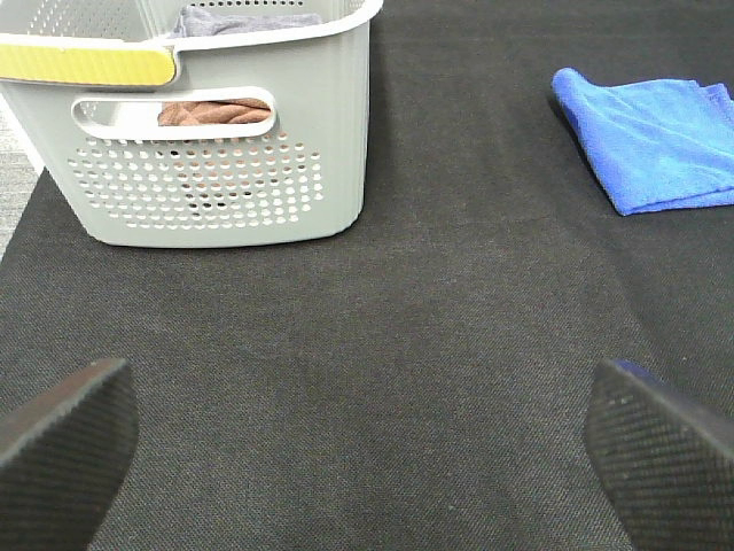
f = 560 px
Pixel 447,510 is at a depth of 0.330 metres.
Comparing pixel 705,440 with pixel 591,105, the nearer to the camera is pixel 705,440.
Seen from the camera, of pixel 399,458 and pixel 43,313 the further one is pixel 43,313.
